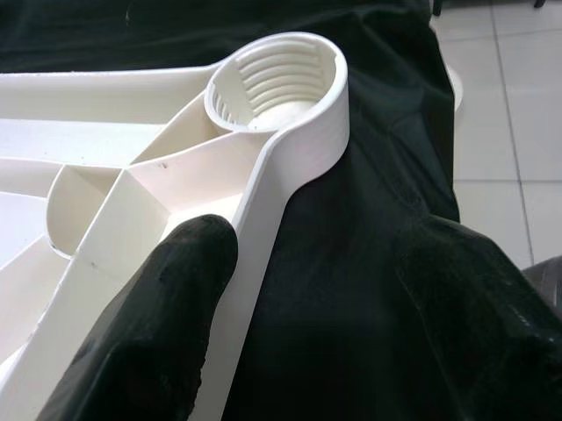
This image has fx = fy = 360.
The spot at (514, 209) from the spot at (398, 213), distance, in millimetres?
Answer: 827 millimetres.
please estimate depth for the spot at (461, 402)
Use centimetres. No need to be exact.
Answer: 7 centimetres.
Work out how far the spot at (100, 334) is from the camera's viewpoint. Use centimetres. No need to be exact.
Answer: 6 centimetres.
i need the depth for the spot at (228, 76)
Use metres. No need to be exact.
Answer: 0.15 metres.
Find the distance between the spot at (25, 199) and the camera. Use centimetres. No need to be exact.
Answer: 18 centimetres.
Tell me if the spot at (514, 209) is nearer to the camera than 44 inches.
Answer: Yep.
